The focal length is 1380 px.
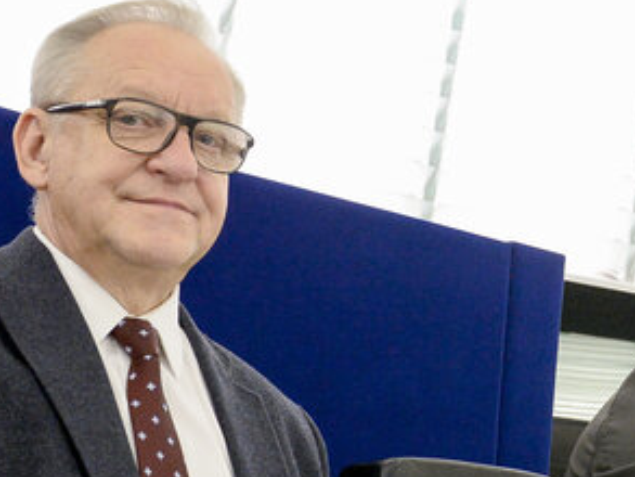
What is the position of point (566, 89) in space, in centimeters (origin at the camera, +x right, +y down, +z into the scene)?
(134, -80, 743)

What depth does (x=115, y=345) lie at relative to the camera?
55.9 inches

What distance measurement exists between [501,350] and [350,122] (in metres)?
4.37

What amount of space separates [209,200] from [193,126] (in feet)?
0.27

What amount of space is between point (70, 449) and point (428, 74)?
5911 mm

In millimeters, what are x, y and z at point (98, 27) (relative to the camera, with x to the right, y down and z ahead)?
(-239, -230, 1559)

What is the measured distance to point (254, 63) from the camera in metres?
6.41

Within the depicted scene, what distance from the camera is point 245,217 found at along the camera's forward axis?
211 cm

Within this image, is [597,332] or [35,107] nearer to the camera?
[35,107]

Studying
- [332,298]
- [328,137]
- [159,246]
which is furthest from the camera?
[328,137]

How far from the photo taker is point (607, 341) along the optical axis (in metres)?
7.45

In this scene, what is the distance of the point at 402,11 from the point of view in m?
6.93

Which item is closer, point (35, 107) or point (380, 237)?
point (35, 107)

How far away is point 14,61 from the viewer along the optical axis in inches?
227

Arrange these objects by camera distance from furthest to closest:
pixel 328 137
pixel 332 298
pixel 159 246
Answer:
pixel 328 137, pixel 332 298, pixel 159 246

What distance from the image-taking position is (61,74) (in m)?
1.56

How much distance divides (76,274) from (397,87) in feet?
18.1

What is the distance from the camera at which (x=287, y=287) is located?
7.02 feet

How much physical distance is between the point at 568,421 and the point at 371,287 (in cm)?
149

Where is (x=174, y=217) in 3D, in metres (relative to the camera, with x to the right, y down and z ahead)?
(-0.15, -0.02, 1.49)

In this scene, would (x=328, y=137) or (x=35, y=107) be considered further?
(x=328, y=137)

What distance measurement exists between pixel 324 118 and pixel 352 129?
0.52 ft

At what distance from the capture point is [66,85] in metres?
1.55
